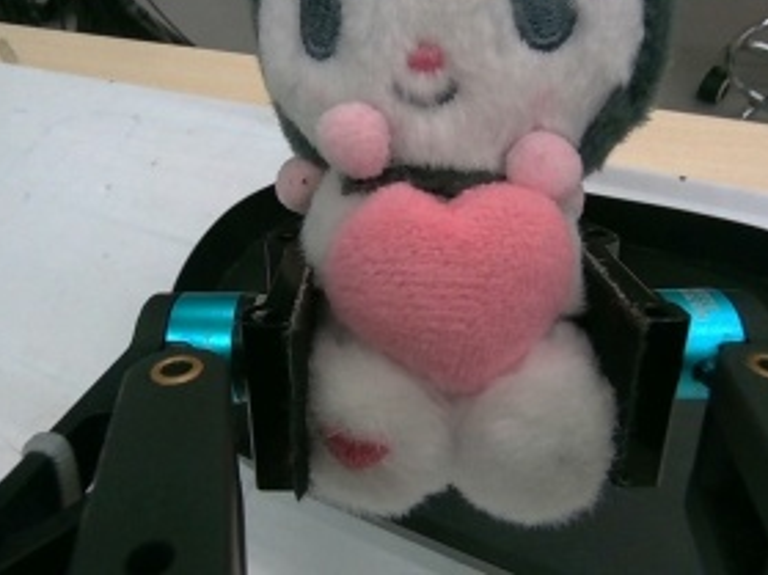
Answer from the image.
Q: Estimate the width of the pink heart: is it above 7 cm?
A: Nope
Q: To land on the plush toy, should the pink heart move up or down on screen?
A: Up
